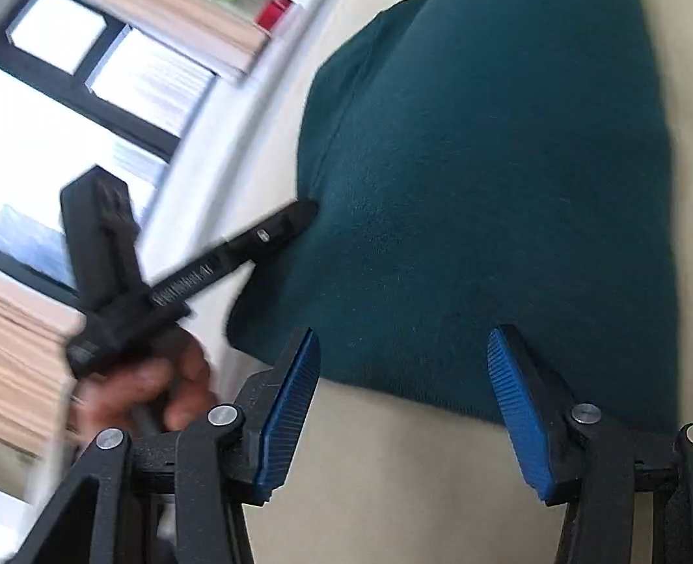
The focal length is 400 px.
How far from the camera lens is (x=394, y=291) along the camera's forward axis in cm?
17.8

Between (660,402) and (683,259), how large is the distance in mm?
42

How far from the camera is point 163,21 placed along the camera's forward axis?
176.7 centimetres

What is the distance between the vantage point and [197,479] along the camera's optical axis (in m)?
0.07

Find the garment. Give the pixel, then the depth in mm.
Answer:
(492,129), 147 mm

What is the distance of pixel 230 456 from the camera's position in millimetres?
77

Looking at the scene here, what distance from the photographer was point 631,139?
0.340ft

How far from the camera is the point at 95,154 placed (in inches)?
74.27

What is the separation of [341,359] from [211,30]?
7.770ft

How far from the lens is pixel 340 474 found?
18.1 cm

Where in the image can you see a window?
(43, 109)

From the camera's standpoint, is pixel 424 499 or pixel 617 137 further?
pixel 424 499

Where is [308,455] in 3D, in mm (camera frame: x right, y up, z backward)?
(-23, -96, -207)

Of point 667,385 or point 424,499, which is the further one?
point 424,499

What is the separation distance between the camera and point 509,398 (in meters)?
0.10

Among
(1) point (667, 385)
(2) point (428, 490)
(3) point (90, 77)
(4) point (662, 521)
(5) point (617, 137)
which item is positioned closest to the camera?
(4) point (662, 521)

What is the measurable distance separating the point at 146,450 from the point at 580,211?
0.467 feet

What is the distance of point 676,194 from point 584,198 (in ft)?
0.11

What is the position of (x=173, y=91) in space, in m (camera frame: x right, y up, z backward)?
(-1.069, 1.079, -2.045)
